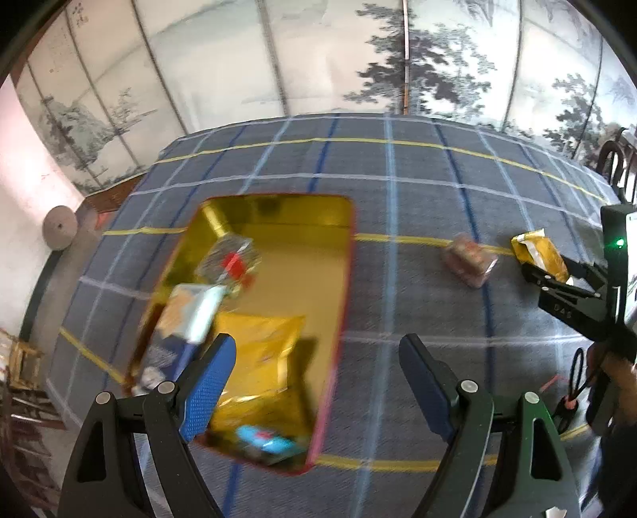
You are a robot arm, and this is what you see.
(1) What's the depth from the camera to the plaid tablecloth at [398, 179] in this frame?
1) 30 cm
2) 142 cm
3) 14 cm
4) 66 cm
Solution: 1
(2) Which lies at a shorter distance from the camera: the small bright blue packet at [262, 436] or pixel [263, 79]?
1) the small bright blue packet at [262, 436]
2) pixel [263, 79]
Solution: 1
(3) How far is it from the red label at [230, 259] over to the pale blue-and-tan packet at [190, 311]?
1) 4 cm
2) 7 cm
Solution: 2
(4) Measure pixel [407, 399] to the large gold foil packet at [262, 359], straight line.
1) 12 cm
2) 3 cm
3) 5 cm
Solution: 1
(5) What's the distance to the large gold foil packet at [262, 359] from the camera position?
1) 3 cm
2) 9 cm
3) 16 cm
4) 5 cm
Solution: 3
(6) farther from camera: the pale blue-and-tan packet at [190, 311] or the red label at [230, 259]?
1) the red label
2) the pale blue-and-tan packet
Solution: 1
